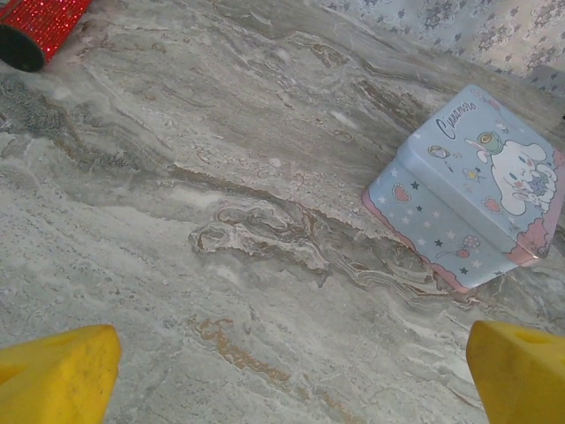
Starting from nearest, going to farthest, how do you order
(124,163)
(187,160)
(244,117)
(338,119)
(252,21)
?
(124,163), (187,160), (244,117), (338,119), (252,21)

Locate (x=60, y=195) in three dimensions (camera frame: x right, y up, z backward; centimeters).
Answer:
(-14.8, 1.1, -22.5)

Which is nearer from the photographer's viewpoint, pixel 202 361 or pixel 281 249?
pixel 202 361

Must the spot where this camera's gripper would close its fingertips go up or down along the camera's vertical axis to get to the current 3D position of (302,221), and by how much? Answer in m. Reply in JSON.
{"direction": "up", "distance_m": 0.028}

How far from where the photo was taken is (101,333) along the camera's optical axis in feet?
0.282

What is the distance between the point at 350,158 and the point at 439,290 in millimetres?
146

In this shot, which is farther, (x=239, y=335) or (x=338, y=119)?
(x=338, y=119)

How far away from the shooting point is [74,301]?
19.4 cm

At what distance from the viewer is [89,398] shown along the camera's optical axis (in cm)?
8.2

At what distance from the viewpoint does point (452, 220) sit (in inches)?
10.37

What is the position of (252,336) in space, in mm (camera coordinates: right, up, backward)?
(-21, -78, -218)

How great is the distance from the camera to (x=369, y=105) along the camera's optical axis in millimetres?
409

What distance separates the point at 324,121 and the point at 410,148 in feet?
0.418

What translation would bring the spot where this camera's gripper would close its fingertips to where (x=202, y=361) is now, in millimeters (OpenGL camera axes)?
(-50, -52, -107)

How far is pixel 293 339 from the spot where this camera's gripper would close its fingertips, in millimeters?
141

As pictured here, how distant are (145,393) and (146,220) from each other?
0.107 meters

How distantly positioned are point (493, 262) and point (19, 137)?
1.158 ft

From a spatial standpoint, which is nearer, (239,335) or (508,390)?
(508,390)

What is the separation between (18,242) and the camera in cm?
20.1

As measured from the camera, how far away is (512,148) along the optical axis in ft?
1.022

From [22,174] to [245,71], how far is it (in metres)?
0.227

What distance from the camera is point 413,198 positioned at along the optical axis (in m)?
0.276

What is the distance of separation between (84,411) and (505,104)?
651 millimetres

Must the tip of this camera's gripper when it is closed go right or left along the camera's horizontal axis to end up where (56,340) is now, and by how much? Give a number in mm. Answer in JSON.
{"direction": "left", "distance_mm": 56}

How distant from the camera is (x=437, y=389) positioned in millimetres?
241

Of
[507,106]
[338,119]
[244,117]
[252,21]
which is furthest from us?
[507,106]

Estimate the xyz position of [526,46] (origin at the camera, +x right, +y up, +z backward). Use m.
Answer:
(0.429, 0.297, -0.612)
